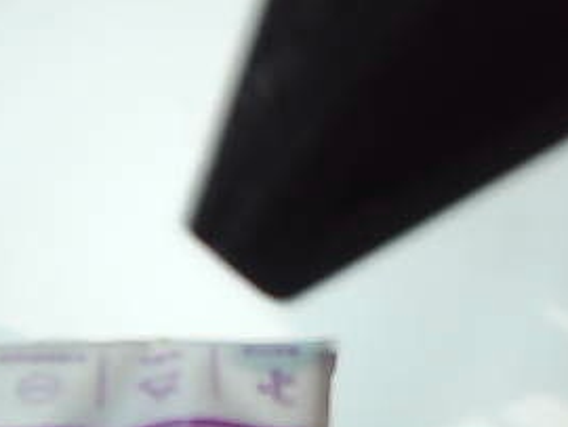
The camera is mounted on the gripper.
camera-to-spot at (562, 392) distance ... 282 mm
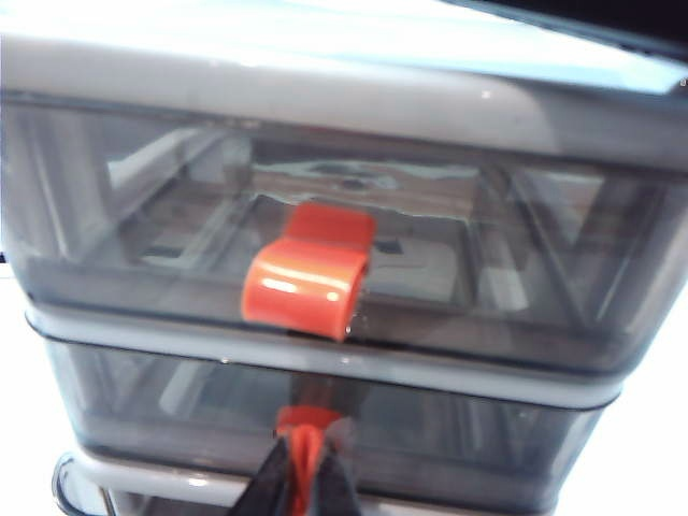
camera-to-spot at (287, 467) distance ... 86 mm
